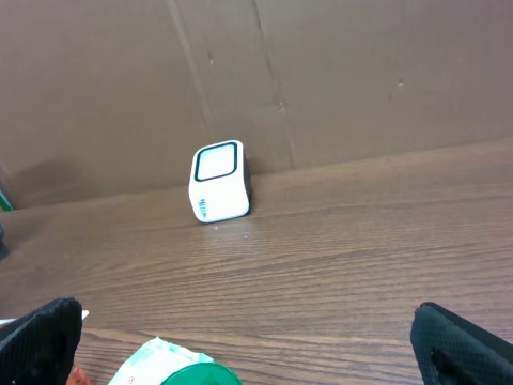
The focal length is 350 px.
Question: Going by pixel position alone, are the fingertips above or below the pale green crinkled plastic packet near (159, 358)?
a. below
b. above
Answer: b.

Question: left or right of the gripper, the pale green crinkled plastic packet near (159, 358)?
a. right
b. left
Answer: b.

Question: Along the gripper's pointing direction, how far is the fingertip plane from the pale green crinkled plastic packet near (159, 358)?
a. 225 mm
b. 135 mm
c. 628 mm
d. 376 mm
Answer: b.

